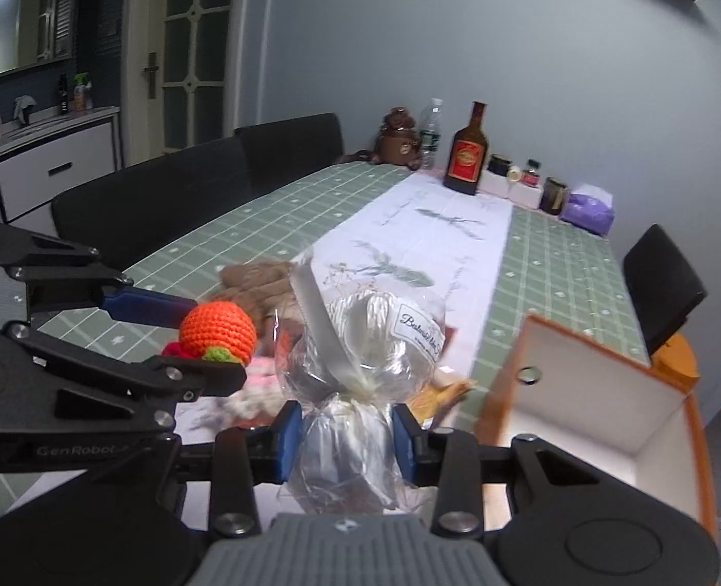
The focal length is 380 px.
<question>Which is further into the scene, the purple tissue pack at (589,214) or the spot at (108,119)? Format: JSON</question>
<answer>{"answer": "spot at (108,119)"}</answer>
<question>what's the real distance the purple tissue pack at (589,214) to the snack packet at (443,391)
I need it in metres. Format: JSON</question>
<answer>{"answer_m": 0.872}</answer>
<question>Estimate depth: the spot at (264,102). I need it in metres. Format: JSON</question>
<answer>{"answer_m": 1.268}</answer>
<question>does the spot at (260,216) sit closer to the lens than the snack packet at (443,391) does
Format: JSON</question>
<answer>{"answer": false}</answer>
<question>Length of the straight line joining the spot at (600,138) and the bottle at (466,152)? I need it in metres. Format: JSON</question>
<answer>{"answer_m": 0.425}</answer>
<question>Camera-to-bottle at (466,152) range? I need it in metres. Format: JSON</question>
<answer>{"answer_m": 0.926}</answer>
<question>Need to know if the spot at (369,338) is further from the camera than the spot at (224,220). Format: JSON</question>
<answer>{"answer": false}</answer>
